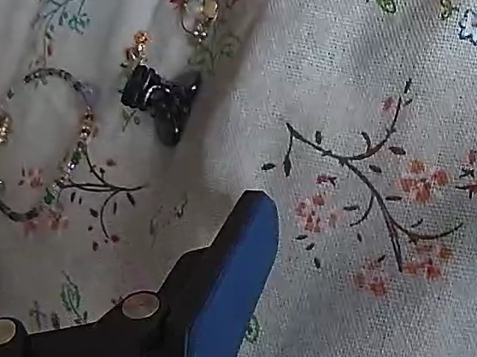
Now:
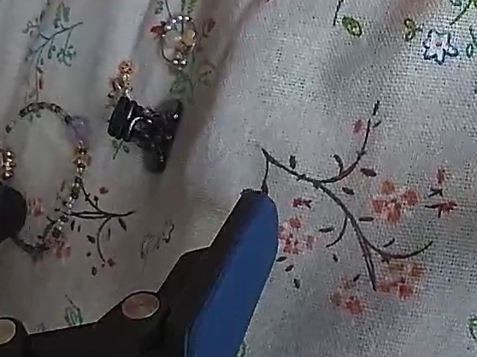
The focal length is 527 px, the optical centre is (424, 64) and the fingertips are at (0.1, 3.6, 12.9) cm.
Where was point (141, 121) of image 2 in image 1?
[159, 90]
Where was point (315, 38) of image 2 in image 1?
[348, 13]
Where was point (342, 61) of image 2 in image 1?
[374, 37]
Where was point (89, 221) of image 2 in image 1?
[93, 194]
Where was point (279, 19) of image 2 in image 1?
out of view
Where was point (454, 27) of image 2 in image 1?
out of view
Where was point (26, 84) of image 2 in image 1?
[34, 50]
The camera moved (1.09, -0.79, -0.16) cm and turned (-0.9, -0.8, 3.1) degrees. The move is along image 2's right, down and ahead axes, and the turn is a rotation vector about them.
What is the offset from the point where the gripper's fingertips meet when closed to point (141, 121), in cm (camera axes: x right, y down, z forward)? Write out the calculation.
In image 1: (159, 90)
Lens distortion: too large to triangulate
Depth by eye ~ 14.8 cm
Right of the camera ~ -8.9 cm
Down from the camera ~ 1.8 cm
From the fingertips = (right, down, depth) - fingertips = (-8.9, 1.8, 14.8) - (0.1, 3.6, 12.9) = (-9.0, -1.8, 1.9) cm
Between the fingers? no
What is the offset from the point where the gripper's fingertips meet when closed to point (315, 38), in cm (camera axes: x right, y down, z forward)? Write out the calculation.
In image 1: (348, 13)
Lens distortion: small
Without the rotation = (348, 13) rotated by (0.9, 0.8, -3.1) degrees = (353, 9)
Parallax in x = 353 - 315 = 38 px
Pixels from centre = 353 - 424 = -71 px
Depth = (focal length * move right - pixels from centre * move ahead) / parallax = (527 * 1.09 - (-71) * (-0.16)) / 38 = (574.43 - 11.36) / 38 = 563.07 / 38 = 14.8 cm
Right of the camera = (x - centre x) * depth / focal length = (315 - 424) * 14.8 / 527 = -3.1 cm
Down from the camera = (y - centre y) * depth / focal length = (38 - 64) * 14.8 / 527 = -0.7 cm
From the fingertips = (right, down, depth) - fingertips = (-3.1, -0.7, 14.8) - (0.1, 3.6, 12.9) = (-3.2, -4.3, 1.9) cm
Between the fingers? no
